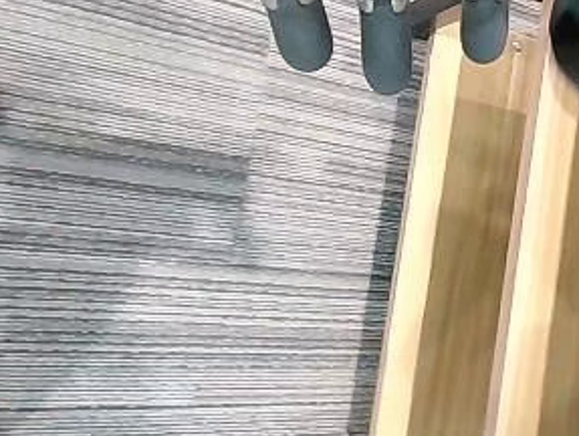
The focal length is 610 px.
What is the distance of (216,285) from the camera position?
1.955 feet

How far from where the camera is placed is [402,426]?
53.9 centimetres

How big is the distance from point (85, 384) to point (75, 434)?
0.135 ft

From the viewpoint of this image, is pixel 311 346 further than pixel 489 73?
Yes

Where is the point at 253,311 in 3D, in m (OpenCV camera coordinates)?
(-0.030, 0.086, 0.607)

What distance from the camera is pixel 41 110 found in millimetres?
544

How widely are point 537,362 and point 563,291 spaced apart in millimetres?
45

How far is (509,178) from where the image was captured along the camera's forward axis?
0.535m

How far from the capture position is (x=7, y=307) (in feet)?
1.818

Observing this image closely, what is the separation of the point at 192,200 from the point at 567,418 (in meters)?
0.364

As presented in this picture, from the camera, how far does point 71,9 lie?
1.774 ft

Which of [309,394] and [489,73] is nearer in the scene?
[489,73]

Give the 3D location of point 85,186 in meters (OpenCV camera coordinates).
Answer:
(-0.163, -0.029, 0.558)

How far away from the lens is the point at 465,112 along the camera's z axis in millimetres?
525

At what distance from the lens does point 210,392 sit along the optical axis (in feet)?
1.980

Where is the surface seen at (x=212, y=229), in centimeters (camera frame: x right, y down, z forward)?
(-6.6, 0.8, 58.9)

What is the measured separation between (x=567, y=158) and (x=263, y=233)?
32.1cm

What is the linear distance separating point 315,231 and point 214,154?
0.397 feet

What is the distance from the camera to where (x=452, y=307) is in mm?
537

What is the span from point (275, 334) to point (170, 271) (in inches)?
4.51
